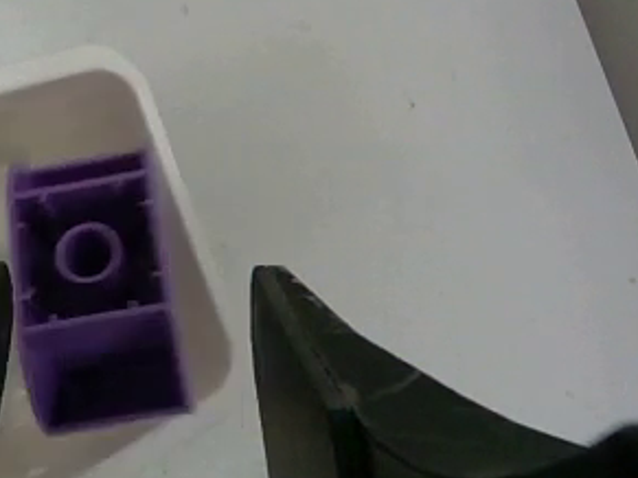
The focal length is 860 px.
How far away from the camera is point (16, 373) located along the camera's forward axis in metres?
0.238

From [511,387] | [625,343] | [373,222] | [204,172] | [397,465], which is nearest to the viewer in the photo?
[397,465]

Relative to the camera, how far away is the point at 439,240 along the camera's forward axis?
387 mm

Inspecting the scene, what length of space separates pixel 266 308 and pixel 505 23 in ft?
1.184

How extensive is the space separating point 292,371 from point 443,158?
302 mm

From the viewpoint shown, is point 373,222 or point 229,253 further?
point 373,222

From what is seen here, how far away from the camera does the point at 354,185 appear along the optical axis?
0.354 metres

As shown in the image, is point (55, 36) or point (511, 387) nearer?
point (55, 36)

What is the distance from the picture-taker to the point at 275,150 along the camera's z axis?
327mm

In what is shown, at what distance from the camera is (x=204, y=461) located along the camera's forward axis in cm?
28.2

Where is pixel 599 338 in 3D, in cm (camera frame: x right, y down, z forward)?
(13.9, 4.9, 46.3)

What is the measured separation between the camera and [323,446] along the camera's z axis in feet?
0.294

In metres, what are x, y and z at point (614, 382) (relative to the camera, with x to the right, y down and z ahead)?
(0.146, 0.071, 0.465)

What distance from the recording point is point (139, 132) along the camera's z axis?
8.42 inches

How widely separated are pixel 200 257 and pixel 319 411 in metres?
0.131

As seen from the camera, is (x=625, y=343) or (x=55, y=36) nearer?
(x=55, y=36)

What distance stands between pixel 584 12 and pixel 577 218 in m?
0.144

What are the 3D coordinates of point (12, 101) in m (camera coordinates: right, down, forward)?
(-0.072, -0.032, 0.193)

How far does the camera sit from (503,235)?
421mm

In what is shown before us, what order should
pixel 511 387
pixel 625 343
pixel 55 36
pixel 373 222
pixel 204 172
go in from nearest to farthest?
pixel 55 36 < pixel 204 172 < pixel 373 222 < pixel 511 387 < pixel 625 343

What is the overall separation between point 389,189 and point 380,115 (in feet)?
0.108

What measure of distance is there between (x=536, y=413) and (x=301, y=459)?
330mm

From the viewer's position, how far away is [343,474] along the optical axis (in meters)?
0.080
